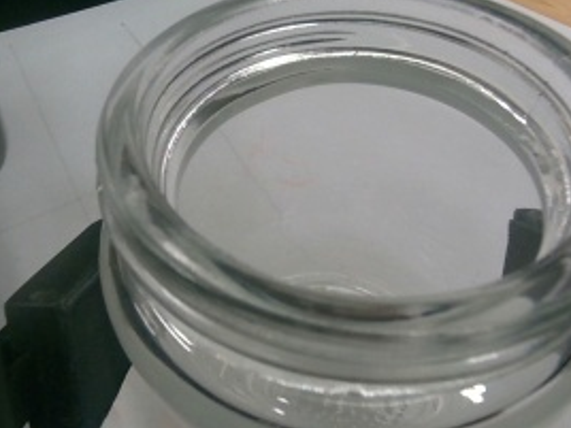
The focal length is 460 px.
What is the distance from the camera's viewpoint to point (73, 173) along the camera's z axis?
29.2cm

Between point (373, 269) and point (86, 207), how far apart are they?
6.62 inches

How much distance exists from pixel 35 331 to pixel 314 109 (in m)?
0.27

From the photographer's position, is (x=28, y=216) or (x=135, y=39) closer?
(x=28, y=216)

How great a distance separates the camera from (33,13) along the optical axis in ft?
1.46

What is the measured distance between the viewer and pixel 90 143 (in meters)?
0.31

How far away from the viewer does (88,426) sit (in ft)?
0.24

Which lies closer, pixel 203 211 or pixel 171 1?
pixel 203 211

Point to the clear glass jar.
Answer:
(376, 228)

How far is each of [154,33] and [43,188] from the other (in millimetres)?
187

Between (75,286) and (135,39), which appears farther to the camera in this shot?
(135,39)

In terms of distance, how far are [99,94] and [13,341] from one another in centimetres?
31.5

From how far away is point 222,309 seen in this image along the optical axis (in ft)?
0.22

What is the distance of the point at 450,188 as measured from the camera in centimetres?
25.9

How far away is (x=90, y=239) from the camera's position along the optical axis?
0.08 m

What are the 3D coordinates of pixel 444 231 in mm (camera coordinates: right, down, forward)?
(84, 9, 242)

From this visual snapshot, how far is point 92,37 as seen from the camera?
402 millimetres

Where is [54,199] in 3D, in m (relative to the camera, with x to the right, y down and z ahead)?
(-0.138, -0.009, 0.278)
